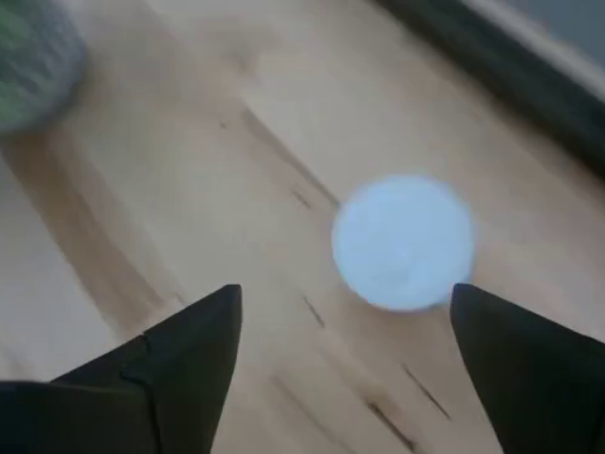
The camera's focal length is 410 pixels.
**Which object has the greater depth, the surface at x=107, y=153 or the surface at x=421, y=284?**
surface at x=107, y=153

**Which object has the greater depth, the surface at x=62, y=404 or the surface at x=445, y=275?**
surface at x=445, y=275

**Estimate the distance between the camera and the surface at x=32, y=179. (Unit: mm) Digits only.**
246

**Give me the range from the camera to the surface at x=46, y=170. (Unit: mm) Digits only.**
246

**Tell me how far it is between the surface at x=107, y=153 and the surface at x=46, y=170. (Unit: mm) Digits only.**
41

**Find the real distance, not the image one, between the surface at x=62, y=404 and the surface at x=20, y=314. (Unit: mm) Digits only.**
225

**Give me the depth of the surface at x=20, y=314. (Unit: mm) Digits only.**
222

